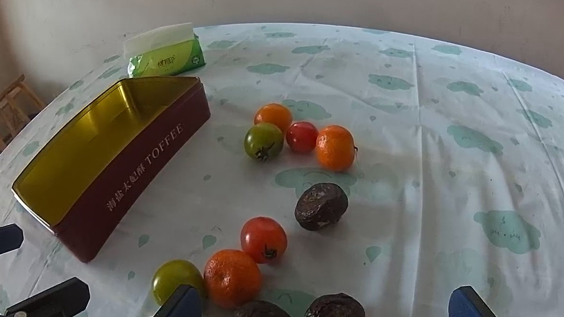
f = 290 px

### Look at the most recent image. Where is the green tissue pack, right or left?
Left.

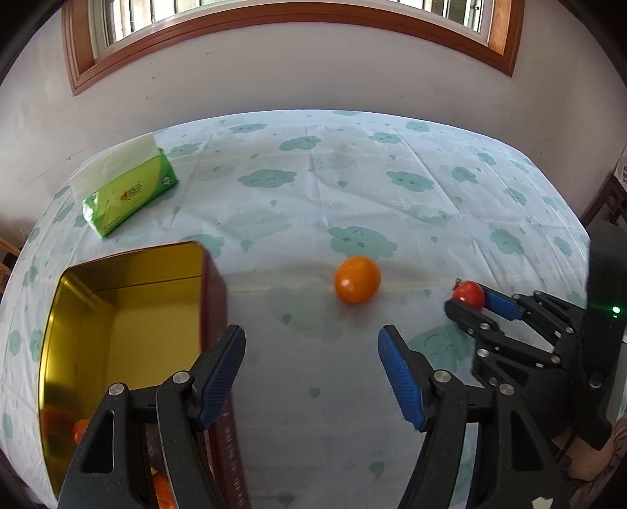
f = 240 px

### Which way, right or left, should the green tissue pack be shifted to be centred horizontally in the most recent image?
Right.

